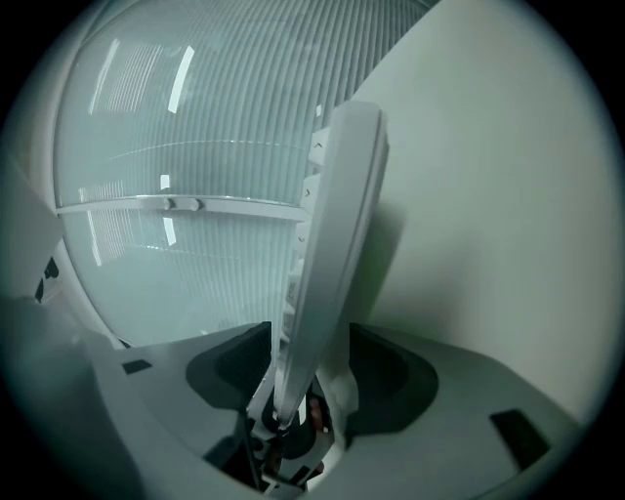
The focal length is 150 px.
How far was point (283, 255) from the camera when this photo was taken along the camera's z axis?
434mm

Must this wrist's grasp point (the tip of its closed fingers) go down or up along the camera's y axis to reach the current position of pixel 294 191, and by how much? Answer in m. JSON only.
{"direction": "up", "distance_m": 0.198}

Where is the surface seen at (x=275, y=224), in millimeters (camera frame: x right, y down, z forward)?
(-100, -69, 392)

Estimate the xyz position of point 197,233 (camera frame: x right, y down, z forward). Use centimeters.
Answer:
(-34.2, -4.6, 37.5)

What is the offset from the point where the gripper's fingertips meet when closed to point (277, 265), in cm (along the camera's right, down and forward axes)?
(-9.9, -0.4, 33.9)

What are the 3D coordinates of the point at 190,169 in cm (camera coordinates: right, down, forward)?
(-31.9, -21.0, 29.5)

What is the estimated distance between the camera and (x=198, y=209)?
317mm

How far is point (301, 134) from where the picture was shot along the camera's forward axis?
30.2 cm

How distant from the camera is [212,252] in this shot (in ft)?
1.330

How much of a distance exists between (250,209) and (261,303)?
0.336 metres

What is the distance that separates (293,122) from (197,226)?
38.1 cm

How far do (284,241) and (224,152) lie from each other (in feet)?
0.936

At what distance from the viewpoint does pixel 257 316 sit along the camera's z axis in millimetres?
529

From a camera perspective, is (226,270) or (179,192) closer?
(179,192)

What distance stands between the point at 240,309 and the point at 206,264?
212mm

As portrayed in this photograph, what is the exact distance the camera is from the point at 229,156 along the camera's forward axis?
0.302 meters

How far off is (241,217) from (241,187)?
0.081m

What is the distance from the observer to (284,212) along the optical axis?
35.8 cm

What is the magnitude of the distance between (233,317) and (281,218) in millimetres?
457

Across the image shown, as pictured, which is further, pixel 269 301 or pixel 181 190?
pixel 269 301

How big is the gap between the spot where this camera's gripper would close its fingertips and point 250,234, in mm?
348

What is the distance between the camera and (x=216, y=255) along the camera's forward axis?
1.347ft

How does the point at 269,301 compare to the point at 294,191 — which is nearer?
the point at 294,191

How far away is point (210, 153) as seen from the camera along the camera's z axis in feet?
0.949
